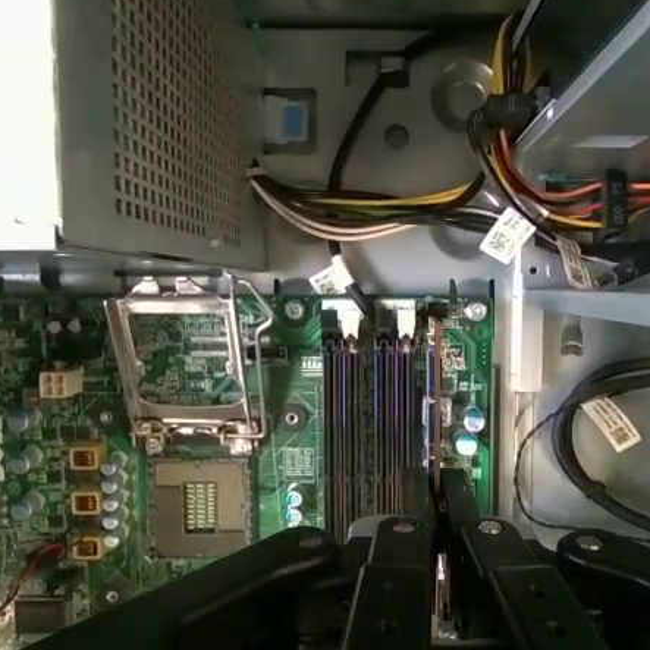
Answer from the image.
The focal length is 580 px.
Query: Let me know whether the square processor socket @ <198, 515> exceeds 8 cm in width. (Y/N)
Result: N
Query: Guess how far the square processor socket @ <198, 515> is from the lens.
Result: Maybe 0.236 m.
